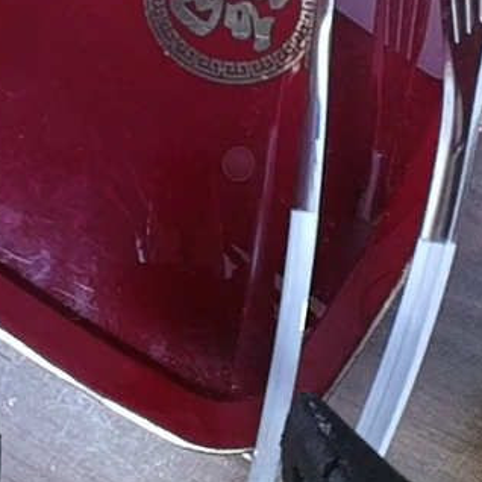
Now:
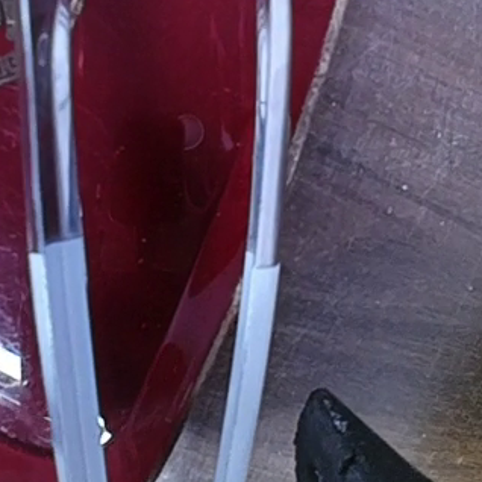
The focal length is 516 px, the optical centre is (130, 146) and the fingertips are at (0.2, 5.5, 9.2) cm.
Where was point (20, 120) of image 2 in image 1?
[257, 116]
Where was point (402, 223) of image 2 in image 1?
out of view
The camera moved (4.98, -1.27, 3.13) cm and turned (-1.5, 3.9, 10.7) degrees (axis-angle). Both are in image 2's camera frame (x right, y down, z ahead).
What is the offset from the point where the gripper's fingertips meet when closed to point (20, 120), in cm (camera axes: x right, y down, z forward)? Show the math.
Same point in image 1: (257, 116)
Lens distortion: small
Without the rotation = (257, 116) rotated by (1.5, -3.9, -10.7) degrees = (212, 83)
Parallax in x = 212 - 20 = 192 px
Pixels from centre = 212 - 130 = 82 px
Depth = (focal length × move right - pixels from centre × move ahead) / parallax = (516 × 4.98 - 82 × 3.13) / 192 = (2569.68 - 256.66) / 192 = 2313.02 / 192 = 12.0 cm
Right of the camera = (x - centre x) × depth / focal length = (20 - 130) × 12.0 / 516 = -2.6 cm
Down from the camera = (y - centre y) × depth / focal length = (120 - 146) × 12.0 / 516 = -0.6 cm
From the fingertips = (right, down, depth) - fingertips = (-2.6, -0.6, 12.0) - (0.2, 5.5, 9.2) = (-2.8, -6.1, 2.8) cm
Would closing now pinch that exact spot? no
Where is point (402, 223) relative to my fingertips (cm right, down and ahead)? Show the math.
Same point in image 1: out of view, so can't triangulate
Depth by eye ≈ 11.6 cm
Right of the camera ≈ 6.8 cm
Down from the camera ≈ 1.9 cm
From the fingertips = (right, down, depth) - fingertips = (6.8, 1.9, 11.6) - (0.2, 5.5, 9.2) = (6.6, -3.6, 2.4) cm
Would closing now pinch that exact spot? no
